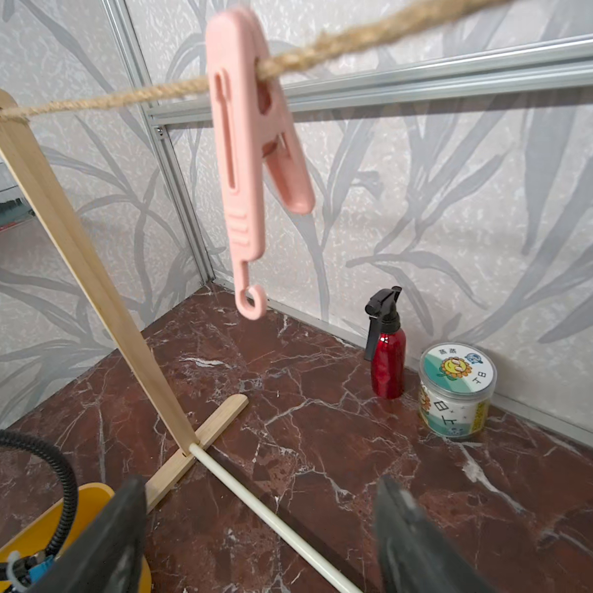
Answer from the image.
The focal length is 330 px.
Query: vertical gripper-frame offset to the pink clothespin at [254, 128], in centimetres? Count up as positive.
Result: 8.6
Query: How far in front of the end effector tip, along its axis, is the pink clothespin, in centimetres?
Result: 3.5
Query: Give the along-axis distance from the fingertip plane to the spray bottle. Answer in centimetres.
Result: 31.8
